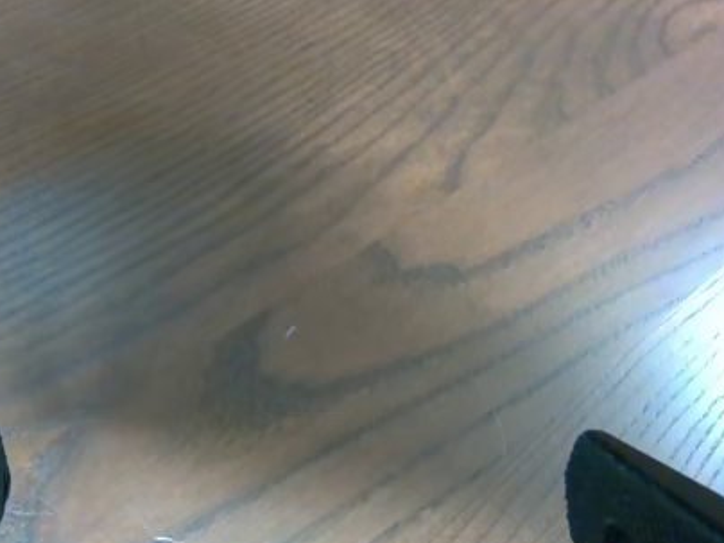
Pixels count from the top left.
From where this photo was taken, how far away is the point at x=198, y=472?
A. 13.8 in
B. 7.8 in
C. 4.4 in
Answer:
B. 7.8 in
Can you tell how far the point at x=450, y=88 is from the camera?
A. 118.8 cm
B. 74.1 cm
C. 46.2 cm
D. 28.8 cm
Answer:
D. 28.8 cm
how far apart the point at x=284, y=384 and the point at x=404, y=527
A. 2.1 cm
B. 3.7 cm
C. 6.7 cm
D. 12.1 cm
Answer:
C. 6.7 cm
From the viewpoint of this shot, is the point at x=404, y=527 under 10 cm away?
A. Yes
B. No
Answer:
B. No
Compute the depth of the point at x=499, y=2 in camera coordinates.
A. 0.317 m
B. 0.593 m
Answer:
A. 0.317 m
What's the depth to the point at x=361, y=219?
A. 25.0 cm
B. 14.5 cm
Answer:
A. 25.0 cm
